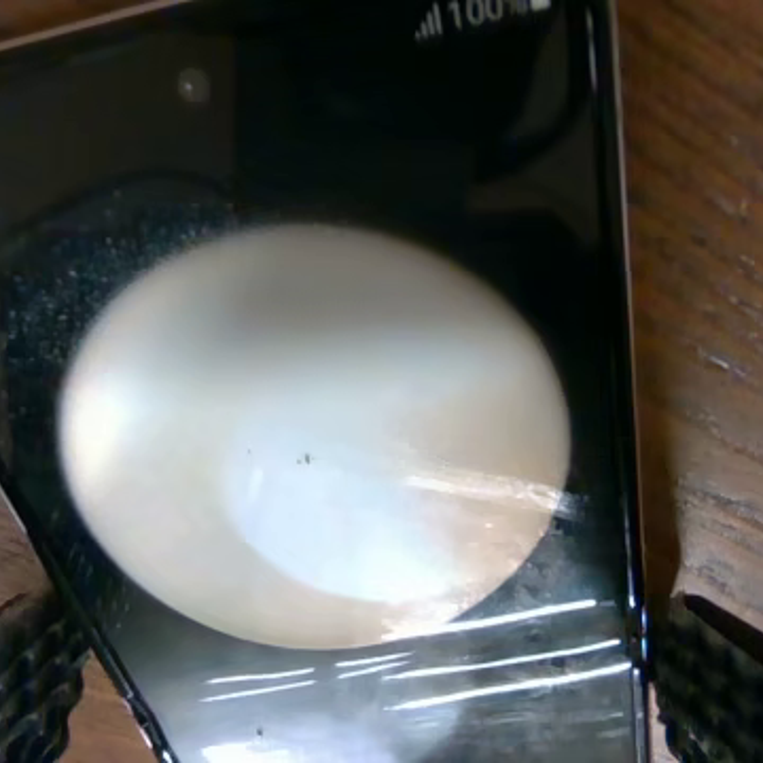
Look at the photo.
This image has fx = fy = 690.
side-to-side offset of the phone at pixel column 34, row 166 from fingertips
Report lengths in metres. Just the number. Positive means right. -0.03
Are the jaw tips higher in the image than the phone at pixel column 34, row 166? no
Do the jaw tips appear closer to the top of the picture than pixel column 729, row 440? no
